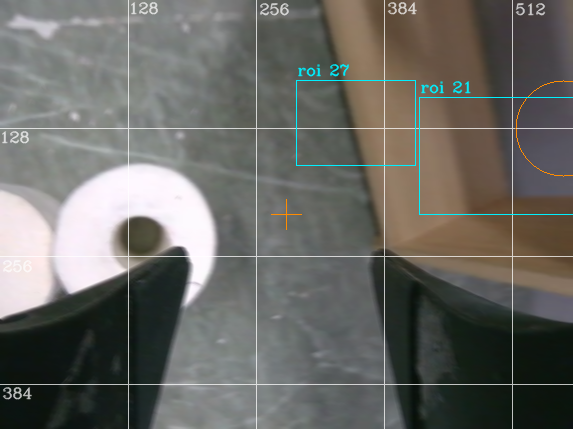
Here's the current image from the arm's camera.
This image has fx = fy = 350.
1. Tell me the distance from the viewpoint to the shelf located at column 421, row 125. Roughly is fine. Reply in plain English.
40cm, roughly.
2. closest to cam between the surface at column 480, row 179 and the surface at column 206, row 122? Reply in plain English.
That's the surface at column 206, row 122.
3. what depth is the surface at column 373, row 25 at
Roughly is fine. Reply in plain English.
It's roughly 37cm from the lens.
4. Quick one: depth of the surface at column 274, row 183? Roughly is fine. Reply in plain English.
It's 40cm away.
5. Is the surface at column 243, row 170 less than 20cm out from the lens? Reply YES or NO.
NO.
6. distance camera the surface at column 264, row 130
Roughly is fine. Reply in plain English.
Close to 40cm.
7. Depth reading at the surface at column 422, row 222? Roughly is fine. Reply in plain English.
It's about 41cm away.
